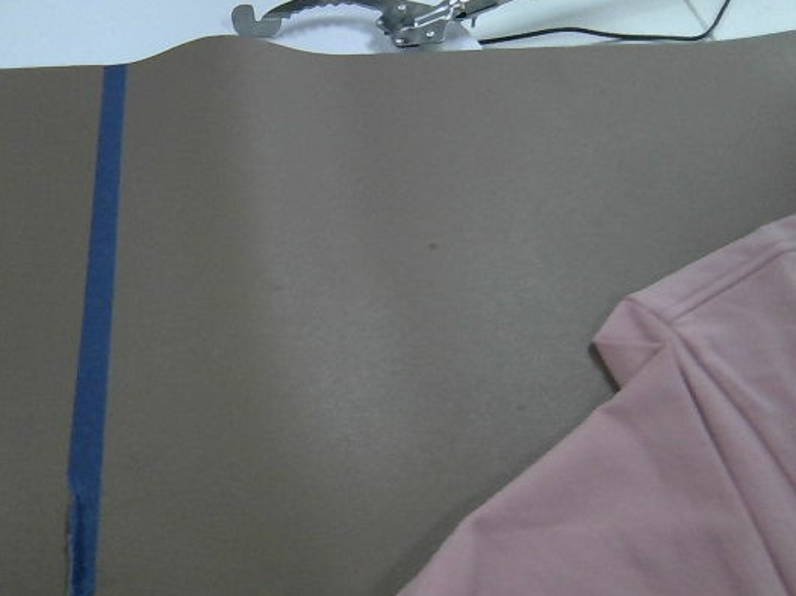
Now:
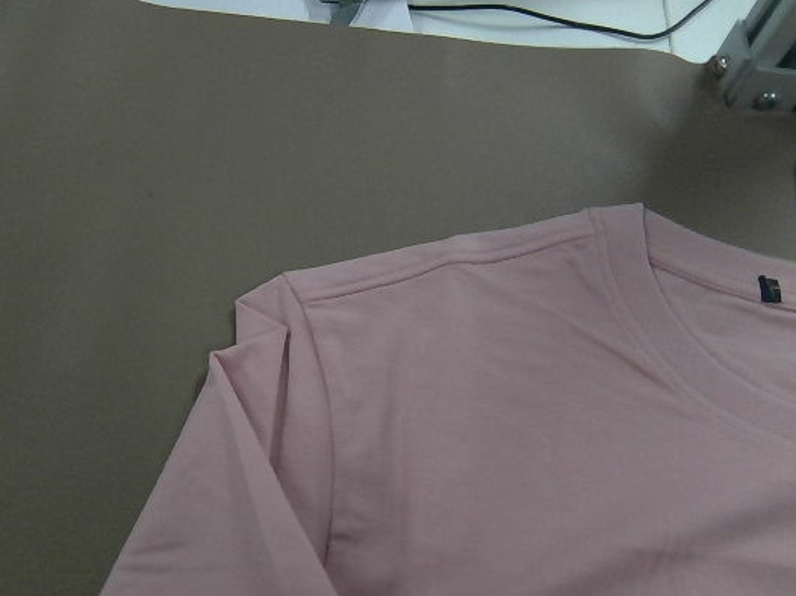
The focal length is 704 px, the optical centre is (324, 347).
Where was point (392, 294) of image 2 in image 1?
[741, 296]
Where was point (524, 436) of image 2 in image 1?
out of view
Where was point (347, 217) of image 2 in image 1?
[645, 229]
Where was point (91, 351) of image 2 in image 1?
[471, 426]
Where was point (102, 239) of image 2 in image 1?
[411, 302]
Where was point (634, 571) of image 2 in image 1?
out of view
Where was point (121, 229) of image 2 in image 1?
[425, 286]
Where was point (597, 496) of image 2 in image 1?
out of view
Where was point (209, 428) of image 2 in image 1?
[652, 480]
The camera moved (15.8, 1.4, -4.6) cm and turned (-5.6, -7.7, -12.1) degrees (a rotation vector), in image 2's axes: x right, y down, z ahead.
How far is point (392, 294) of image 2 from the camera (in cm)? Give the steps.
Same point in image 1: (741, 296)
Lens distortion: small
Without the rotation = (741, 296) rotated by (5.6, 7.7, 12.1) degrees = (893, 327)
Shift in x = 893 - 392 = 501 px
Pixels from centre = 893 - 324 = 569 px
Depth = (focal length * move right - pixels from centre * move ahead) / shift = (704 * 15.8 - 569 * (-4.6)) / 501 = (11123.2 - (-2617.4)) / 501 = 13740.6 / 501 = 27.4 cm
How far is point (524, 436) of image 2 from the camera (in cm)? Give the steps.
Same point in image 1: out of view, so can't triangulate
Estimated depth ~ 24.8 cm
